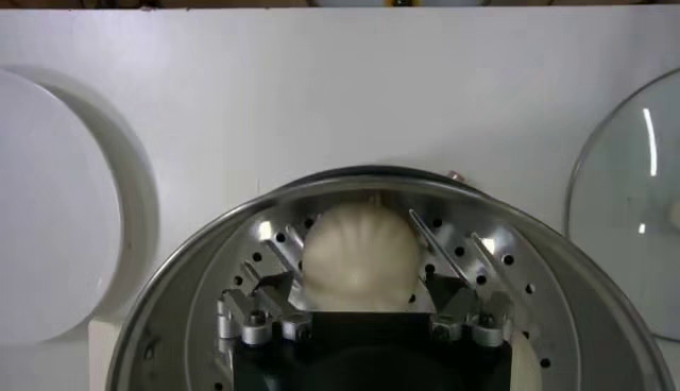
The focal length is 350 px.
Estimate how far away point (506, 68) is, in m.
0.355
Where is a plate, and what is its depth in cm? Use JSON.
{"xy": [60, 205], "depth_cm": 40.9}
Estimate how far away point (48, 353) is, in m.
0.443
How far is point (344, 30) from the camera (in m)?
0.364
